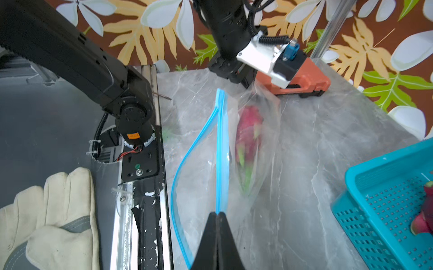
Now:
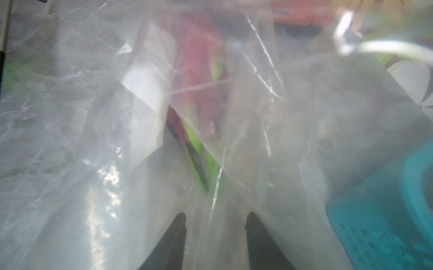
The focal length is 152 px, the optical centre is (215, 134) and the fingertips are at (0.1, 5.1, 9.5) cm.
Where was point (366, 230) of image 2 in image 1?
[346, 210]
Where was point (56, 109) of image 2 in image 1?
[183, 149]
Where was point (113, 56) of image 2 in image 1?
[202, 123]
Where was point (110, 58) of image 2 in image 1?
[201, 124]
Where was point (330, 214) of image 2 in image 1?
[333, 209]
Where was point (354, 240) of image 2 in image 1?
[345, 220]
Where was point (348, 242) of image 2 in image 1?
[343, 224]
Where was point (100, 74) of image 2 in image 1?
[198, 132]
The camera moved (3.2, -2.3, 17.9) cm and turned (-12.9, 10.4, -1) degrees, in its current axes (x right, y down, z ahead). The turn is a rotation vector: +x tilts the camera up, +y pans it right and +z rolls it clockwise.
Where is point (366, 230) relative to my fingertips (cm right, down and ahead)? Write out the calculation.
In image 1: (346, 210)
Lens distortion: small
Without the rotation = (346, 210) rotated by (12.9, -10.4, 1) degrees = (296, 166)
Parallax in x = 296 - 366 = -70 px
Pixels from centre = 296 - 215 = 81 px
Depth = (focal length * move right - pixels from centre * move ahead) / parallax = (152 * 3.2 - 81 * 17.9) / (-70) = (486.4 - 1449.9) / (-70) = -963.5 / (-70) = 13.8 cm
Right of the camera ≈ 13.8 cm
Down from the camera ≈ 8.2 cm
Offset = (right, down, depth) - fingertips = (13.8, 8.2, 13.8) - (0.1, 5.1, 9.5) = (13.7, 3.1, 4.3) cm
Would the fingertips close on that exact spot? no
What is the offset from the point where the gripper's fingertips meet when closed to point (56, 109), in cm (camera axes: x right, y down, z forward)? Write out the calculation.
In image 1: (183, 149)
Lens distortion: small
Without the rotation = (183, 149) rotated by (12.9, -10.4, 1) degrees = (152, 114)
Parallax in x = 152 - 56 = 96 px
Pixels from centre = 152 - 215 = -63 px
Depth = (focal length * move right - pixels from centre * move ahead) / parallax = (152 * 3.2 - (-63) * 17.9) / 96 = (486.4 - (-1127.7)) / 96 = 1614.1 / 96 = 16.8 cm
Right of the camera = (x - centre x) * depth / focal length = (56 - 215) * 16.8 / 152 = -17.6 cm
Down from the camera = (y - centre y) * depth / focal length = (109 - 134) * 16.8 / 152 = -2.8 cm
Offset = (right, down, depth) - fingertips = (-17.6, -2.8, 16.8) - (0.1, 5.1, 9.5) = (-17.7, -7.9, 7.3) cm
Would the fingertips close on that exact spot? no
